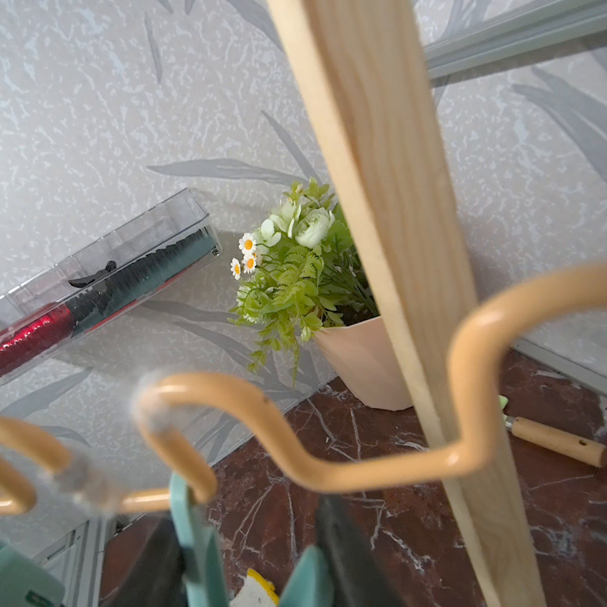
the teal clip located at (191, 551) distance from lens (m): 0.074
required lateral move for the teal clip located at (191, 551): left
